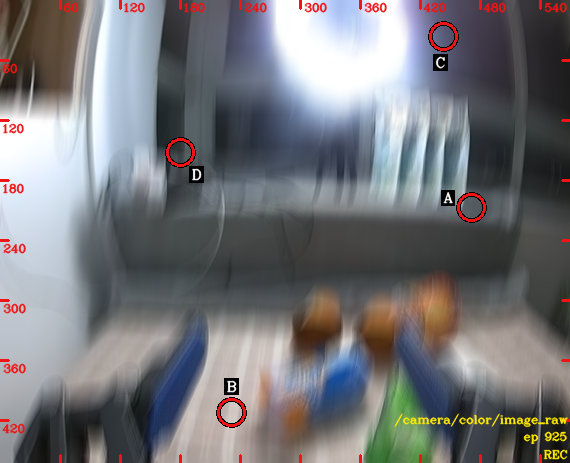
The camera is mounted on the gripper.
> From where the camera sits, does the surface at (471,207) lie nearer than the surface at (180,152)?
Yep.
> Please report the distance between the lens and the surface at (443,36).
Approximately 101.8 cm.
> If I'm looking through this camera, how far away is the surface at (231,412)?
Approximately 28.6 cm.
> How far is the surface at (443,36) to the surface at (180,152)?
Approximately 135.2 cm.
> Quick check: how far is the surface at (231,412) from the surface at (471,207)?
Approximately 53.4 cm.
